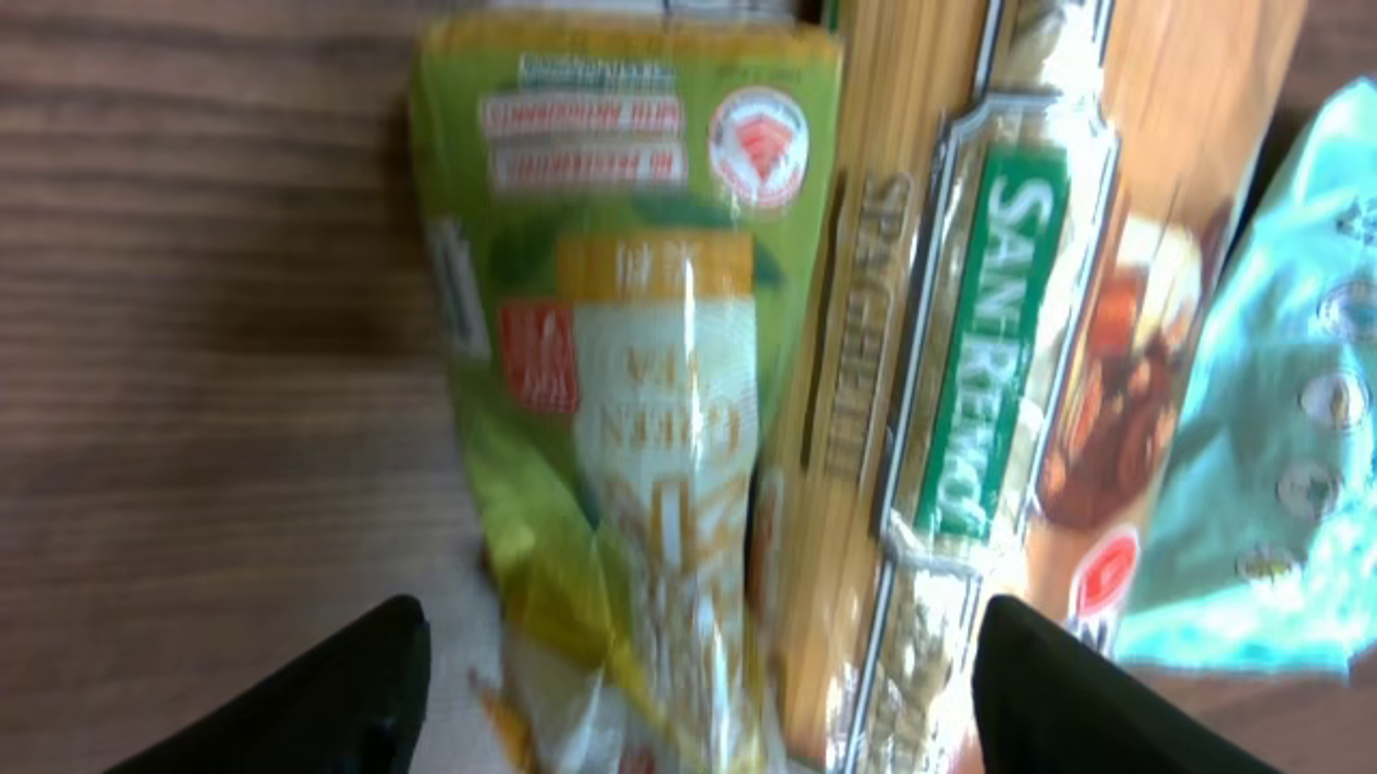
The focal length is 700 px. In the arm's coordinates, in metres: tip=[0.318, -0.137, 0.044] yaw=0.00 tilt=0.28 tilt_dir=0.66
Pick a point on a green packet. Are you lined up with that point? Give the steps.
Green packet: pixel (625, 138)
Going straight down, the gripper lands at: (681, 628)
Offset right in the image ≈ -0.006 m
Offset up in the image ≈ 0.064 m
Image right, in the arm's axes = (cos(yaw), sin(yaw)) = (cos(0.00), sin(0.00)) = (1.000, 0.000)
Image up, in the arm's axes = (-sin(yaw), cos(yaw)) = (0.000, 1.000)
Move = offset right × image right + offset up × image up = -0.006 × (1.000, 0.000) + 0.064 × (0.000, 1.000) = (-0.006, 0.064) m
Goal = tip + move = (0.318, -0.137) + (-0.006, 0.064) = (0.312, -0.073) m
Length of the move = √((-0.006)² + 0.064²) = 0.064 m
Lined up (within 0.02 m)? 0.064 ≥ 0.02, so no
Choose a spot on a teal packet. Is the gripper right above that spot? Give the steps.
Teal packet: pixel (1255, 592)
Going straight down, the gripper lands at: (681, 628)
Offset right in the image ≈ 0.128 m
Offset up in the image ≈ -0.024 m (measured parallel to the ground, though from here the point appears above the landing spot)
Image right, in the arm's axes = (cos(yaw), sin(yaw)) = (cos(0.00), sin(0.00)) = (1.000, 0.000)
Image up, in the arm's axes = (-sin(yaw), cos(yaw)) = (0.000, 1.000)
Move = offset right × image right + offset up × image up = 0.128 × (1.000, 0.000) + (-0.024) × (0.000, 1.000) = (0.128, -0.024) m
Goal = tip + move = (0.318, -0.137) + (0.128, -0.024) = (0.446, -0.161) m
Length of the move = √(0.128² + (-0.024)²) = 0.130 m
Lined up (within 0.02 m)? 0.130 ≥ 0.02, so no
